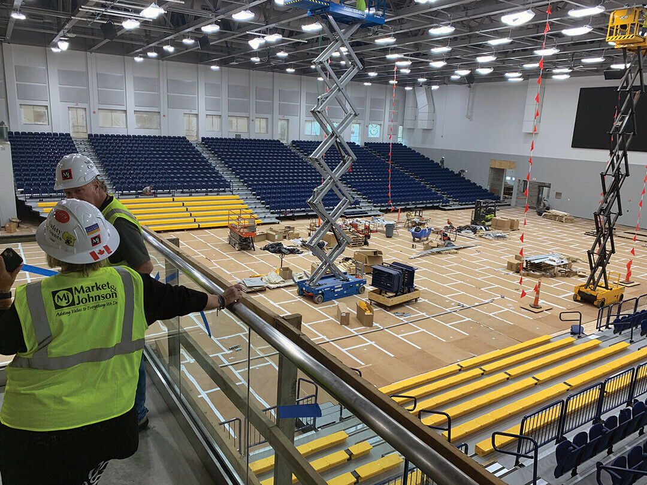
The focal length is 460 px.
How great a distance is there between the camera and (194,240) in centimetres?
2100

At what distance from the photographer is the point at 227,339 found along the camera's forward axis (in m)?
3.13

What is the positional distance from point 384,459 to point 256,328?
2979 millimetres

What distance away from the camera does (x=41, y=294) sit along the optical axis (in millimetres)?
1845

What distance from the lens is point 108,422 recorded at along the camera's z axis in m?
2.07

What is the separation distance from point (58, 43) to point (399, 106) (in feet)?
93.5

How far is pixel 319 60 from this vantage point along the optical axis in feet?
42.4

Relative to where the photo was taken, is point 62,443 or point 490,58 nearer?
point 62,443

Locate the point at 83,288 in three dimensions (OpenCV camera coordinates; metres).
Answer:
(-0.99, 0.19, 1.91)

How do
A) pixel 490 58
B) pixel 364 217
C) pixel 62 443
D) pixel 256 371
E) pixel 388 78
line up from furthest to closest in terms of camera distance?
pixel 388 78 → pixel 364 217 → pixel 490 58 → pixel 256 371 → pixel 62 443

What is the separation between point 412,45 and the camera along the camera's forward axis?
24516mm

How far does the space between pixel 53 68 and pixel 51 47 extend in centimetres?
151

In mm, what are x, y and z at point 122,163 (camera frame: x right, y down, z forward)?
(-11488, -4503, 26422)

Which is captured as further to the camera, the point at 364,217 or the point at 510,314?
the point at 364,217

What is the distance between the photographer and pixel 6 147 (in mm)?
20453

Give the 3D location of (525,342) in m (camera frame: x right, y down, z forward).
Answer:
(5.17, 2.56, 11.86)

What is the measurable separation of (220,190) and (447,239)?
13.7m

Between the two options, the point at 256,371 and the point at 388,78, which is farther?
the point at 388,78

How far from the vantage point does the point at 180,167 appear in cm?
2822

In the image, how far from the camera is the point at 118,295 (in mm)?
2016

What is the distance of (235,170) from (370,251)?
1579 centimetres

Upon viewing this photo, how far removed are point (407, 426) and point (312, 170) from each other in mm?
31946

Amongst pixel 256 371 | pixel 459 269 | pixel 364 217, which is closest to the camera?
pixel 256 371
